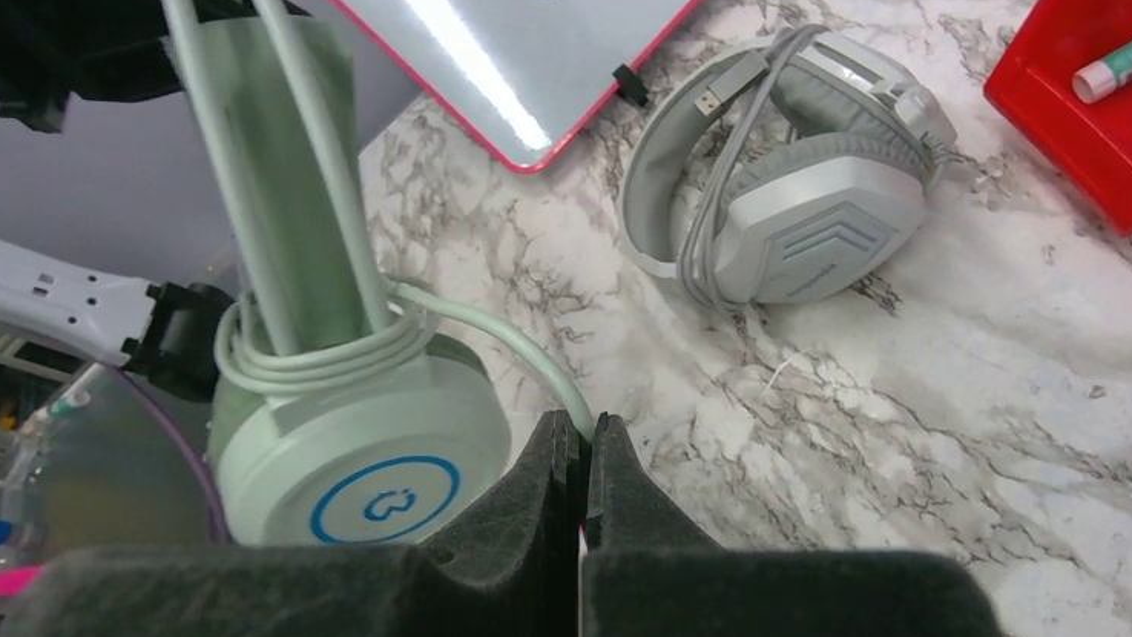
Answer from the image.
A person stands in front of the camera, facing it. Which of their hands, left or right, is farther from the grey-white headphones?
right
If the goal is to get the ear cup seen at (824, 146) farther from the photo's vertical midline, should I tap its left or right side?
left
